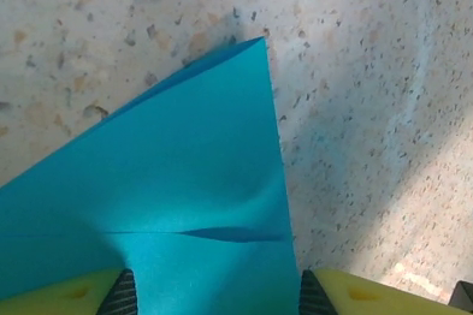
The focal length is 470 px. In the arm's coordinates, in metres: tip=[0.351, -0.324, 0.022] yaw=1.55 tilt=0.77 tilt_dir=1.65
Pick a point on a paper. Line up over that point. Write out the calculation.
Paper: pixel (167, 192)
Spot straight below the gripper: (181, 263)
Offset right in the image ≈ -0.002 m
Offset up in the image ≈ 0.019 m
Image right, in the arm's axes = (cos(yaw), sin(yaw)) = (cos(1.55), sin(1.55)) = (0.021, 1.000)
Image up, in the arm's axes = (-sin(yaw), cos(yaw)) = (-1.000, 0.021)
Move = offset right * image right + offset up * image up = -0.002 * (0.021, 1.000) + 0.019 * (-1.000, 0.021) = (-0.019, -0.002) m
New position = tip + move = (0.351, -0.324) + (-0.019, -0.002) = (0.332, -0.326) m
Distance to move = sqrt((-0.019)^2 + (-0.002)^2) = 0.019 m
Lined up before the move (within 0.02 m)? 0.019 < 0.02, so yes
